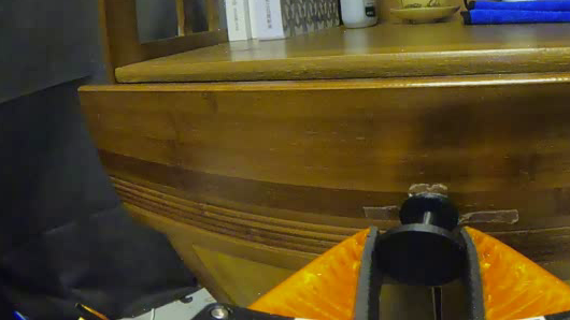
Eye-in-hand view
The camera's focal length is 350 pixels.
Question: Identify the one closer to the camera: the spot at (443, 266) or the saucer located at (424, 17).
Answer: the spot at (443, 266)

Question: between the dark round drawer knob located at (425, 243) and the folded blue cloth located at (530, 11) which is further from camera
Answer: the folded blue cloth

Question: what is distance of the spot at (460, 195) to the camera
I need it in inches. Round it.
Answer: 6 in

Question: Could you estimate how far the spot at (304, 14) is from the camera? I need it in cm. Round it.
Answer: 37 cm

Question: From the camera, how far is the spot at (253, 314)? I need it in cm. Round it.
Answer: 9 cm

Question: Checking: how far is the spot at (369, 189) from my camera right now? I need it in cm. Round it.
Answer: 16 cm

